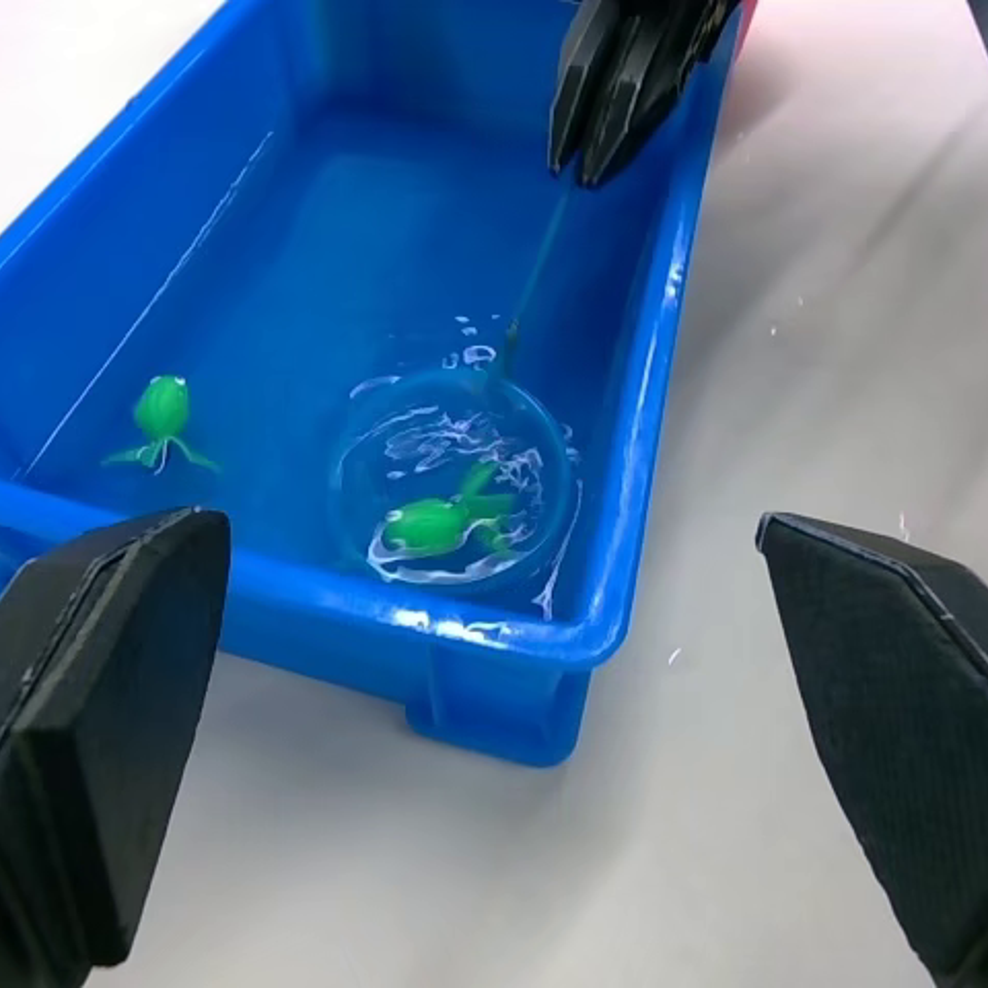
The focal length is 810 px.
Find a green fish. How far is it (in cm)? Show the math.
Pixel: (163, 406)
Edge pixels: (158, 377), (161, 468)
Span in pixels = √((161 − 158)² + (468 − 377)²) = 91 px
Real span ≈ 2.8 cm
Depth = focal length × real span ÷ span in pixels = 810 × 2.8 ÷ 91 = 24.9 cm
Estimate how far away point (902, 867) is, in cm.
7.3
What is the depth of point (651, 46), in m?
0.229
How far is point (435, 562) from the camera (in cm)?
23.5
